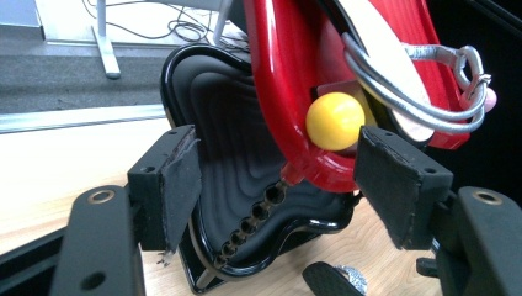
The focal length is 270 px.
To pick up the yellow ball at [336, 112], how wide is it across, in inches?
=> About 1.2 in.
